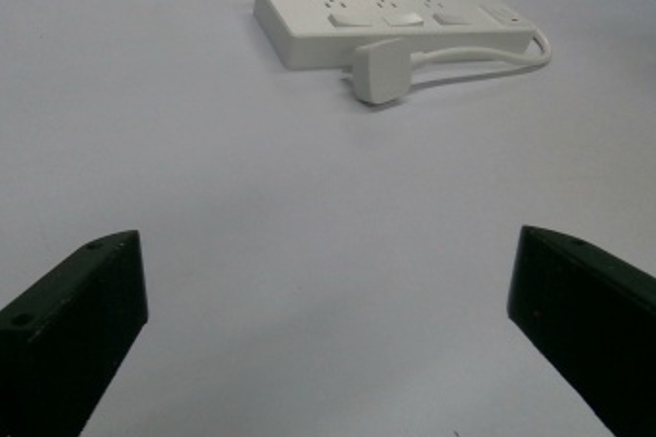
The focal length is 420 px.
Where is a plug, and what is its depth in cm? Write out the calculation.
Pixel: (380, 58)
Opposite edges: (382, 41), (382, 102)
Span in the image = 102 − 41 = 61 px
Real span ≈ 3.6 cm
Distance = focal length × real span ÷ span in the image = 420 × 3.6 ÷ 61 = 24.8 cm
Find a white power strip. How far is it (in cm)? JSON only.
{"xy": [321, 25], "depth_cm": 28.2}
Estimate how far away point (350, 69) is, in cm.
29.7
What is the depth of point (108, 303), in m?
0.080
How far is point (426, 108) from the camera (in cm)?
27.8
